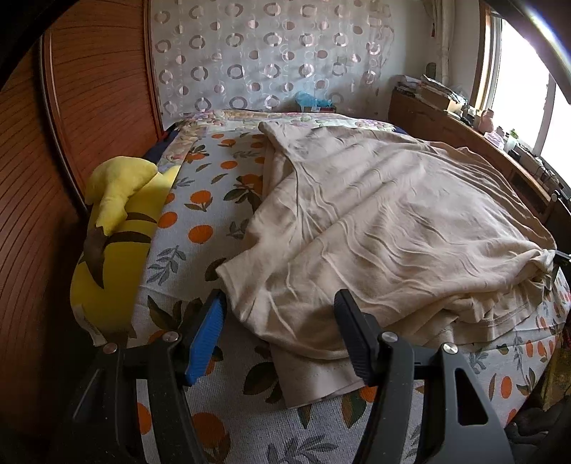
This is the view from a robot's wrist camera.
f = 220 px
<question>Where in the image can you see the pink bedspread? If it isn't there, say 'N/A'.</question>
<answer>N/A</answer>
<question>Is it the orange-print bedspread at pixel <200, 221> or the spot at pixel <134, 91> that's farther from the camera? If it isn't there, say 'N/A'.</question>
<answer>The spot at pixel <134, 91> is further.</answer>
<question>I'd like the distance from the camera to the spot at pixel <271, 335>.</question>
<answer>Depth: 0.107 meters.</answer>
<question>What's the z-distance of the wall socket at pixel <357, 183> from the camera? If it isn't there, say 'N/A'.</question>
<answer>N/A</answer>
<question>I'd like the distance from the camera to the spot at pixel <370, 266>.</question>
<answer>About 0.140 meters from the camera.</answer>
